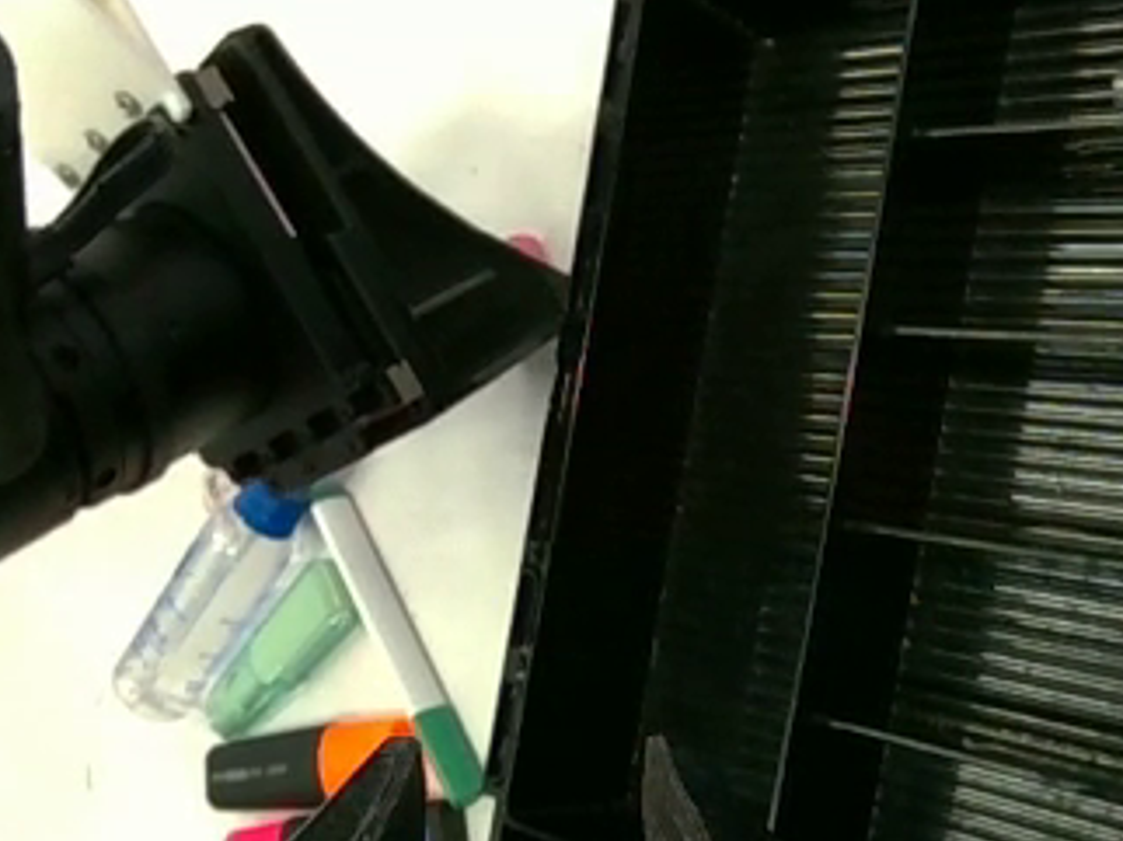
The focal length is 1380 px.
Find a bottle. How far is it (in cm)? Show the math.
Location: (228, 577)
Edge pixels: (171, 576), (254, 627)
Size in pixels = √((254 - 171)² + (627 - 576)²) = 97 px
True size ≈ 3.4 cm
Distance from the camera = focal length × true size / size in pixels = 1380 × 3.4 / 97 = 48.4 cm
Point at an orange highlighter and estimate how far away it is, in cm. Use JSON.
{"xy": [284, 769], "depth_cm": 45.2}
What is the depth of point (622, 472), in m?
0.348
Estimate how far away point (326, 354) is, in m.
0.314
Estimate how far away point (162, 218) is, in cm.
31.3
